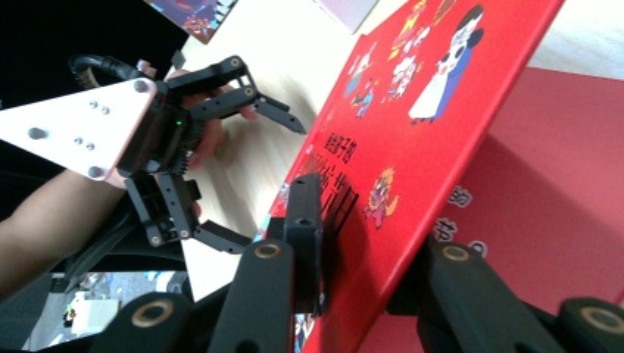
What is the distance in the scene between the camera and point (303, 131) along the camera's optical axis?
0.223 m

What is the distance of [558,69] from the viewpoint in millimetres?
141

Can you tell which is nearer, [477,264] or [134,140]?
[477,264]

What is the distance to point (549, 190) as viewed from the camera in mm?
124

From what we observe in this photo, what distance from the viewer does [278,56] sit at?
0.949ft

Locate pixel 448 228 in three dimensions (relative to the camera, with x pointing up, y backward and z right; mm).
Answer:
(-23, -139, 60)

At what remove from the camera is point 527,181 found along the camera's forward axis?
129mm

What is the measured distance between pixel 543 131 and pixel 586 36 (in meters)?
0.049

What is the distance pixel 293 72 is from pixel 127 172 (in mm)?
149

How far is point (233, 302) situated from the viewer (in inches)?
2.07

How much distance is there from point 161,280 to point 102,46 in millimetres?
1143

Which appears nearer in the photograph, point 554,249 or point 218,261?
point 554,249

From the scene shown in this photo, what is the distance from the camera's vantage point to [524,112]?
0.136m

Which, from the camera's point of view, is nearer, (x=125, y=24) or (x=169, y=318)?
(x=169, y=318)

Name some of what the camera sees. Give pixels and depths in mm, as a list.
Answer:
- flat pale plate (80, 125): 167 mm

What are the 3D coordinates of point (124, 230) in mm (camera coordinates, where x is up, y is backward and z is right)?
(-70, -413, -243)

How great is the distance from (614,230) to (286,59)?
244mm

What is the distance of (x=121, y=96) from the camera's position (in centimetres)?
16.7
